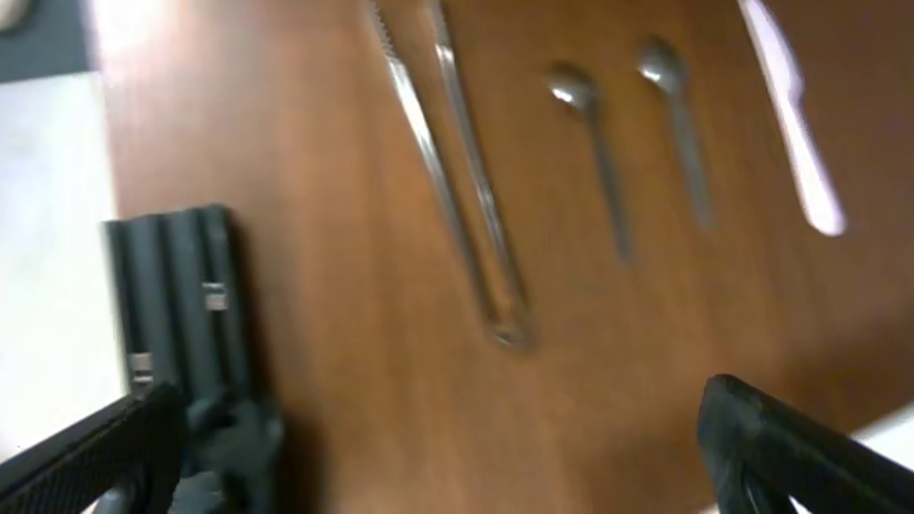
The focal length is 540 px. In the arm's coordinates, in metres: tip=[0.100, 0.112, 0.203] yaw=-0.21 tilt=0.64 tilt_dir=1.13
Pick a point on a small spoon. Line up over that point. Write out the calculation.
Small spoon: pixel (573, 88)
Going straight down, the gripper lands at: (382, 337)
Error right in the image ≈ 0.120 m
Error up in the image ≈ 0.156 m
Image right, in the arm's axes = (cos(yaw), sin(yaw)) = (cos(-0.21), sin(-0.21)) = (0.978, -0.208)
Image up, in the arm's axes = (-sin(yaw), cos(yaw)) = (0.208, 0.978)
Move = error right × image right + error up × image up = 0.120 × (0.978, -0.208) + 0.156 × (0.208, 0.978) = (0.150, 0.128) m
New position = tip + move = (0.100, 0.112) + (0.150, 0.128) = (0.250, 0.240) m
Length of the move = √(0.150² + 0.128²) = 0.197 m
Lined up to begin with (within 0.02 m)? 0.197 ≥ 0.02, so no
